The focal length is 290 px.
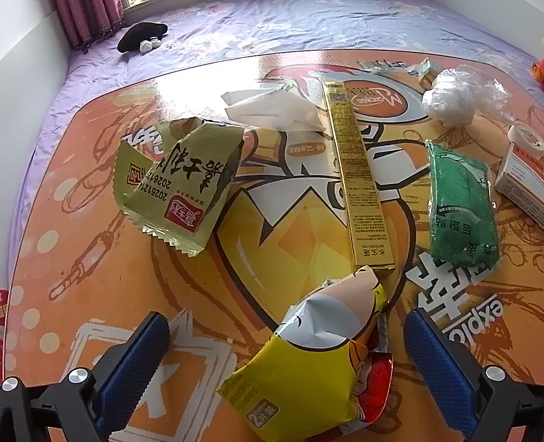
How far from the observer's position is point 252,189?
154mm

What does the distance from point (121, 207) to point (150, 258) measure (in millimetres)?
34

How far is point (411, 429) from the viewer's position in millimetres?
81

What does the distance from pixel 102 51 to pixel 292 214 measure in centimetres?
138.5

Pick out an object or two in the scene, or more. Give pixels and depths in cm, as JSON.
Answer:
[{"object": "crumpled yellow snack bag", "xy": [312, 365], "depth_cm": 7.4}, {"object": "green wrapper", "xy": [181, 184], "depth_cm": 11.3}, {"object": "white tissue", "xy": [274, 111], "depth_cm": 16.6}, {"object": "green packet", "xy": [463, 202], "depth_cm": 13.0}, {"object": "long gold box", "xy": [356, 173], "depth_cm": 14.0}, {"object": "orange table", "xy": [521, 323], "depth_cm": 9.7}]

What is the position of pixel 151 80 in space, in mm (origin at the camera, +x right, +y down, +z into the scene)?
(-126, -147, 254)

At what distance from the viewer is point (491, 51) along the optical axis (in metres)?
0.84

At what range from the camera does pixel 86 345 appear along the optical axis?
0.11 meters

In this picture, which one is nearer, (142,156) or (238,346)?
(238,346)

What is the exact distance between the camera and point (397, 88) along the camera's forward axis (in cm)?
21.8

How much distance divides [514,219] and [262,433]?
0.18m

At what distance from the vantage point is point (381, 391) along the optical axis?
80mm

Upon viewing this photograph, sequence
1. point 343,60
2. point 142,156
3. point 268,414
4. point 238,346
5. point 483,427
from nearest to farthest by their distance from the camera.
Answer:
1. point 483,427
2. point 268,414
3. point 238,346
4. point 142,156
5. point 343,60

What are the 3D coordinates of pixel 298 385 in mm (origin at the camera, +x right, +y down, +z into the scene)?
(7, 46, 71)

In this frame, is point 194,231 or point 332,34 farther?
point 332,34

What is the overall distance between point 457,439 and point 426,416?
2.2 centimetres

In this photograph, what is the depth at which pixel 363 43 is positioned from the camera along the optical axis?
2.706ft

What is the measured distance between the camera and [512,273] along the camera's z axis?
0.371 feet
